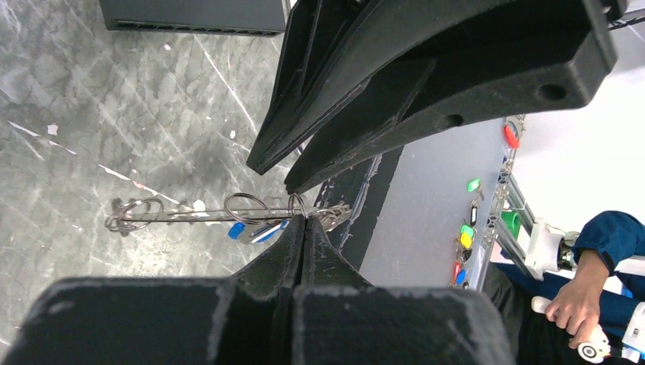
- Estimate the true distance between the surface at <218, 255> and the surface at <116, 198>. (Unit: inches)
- about 4 inches
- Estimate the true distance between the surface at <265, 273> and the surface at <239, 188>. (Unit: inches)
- about 11 inches
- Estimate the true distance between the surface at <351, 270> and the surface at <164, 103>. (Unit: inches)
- about 10 inches
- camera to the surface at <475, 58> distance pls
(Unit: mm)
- about 111 millimetres
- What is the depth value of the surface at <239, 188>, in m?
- about 0.34 metres
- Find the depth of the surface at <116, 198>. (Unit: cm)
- about 27 centimetres
